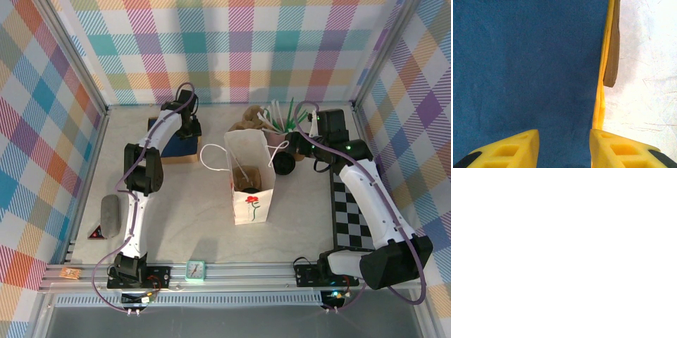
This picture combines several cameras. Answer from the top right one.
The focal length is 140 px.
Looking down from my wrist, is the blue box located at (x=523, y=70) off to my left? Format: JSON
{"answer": true}
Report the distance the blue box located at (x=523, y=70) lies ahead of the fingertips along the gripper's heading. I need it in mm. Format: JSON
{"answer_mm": 17}
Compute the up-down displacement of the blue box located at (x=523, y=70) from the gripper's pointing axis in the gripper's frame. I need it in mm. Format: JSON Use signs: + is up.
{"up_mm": 41}
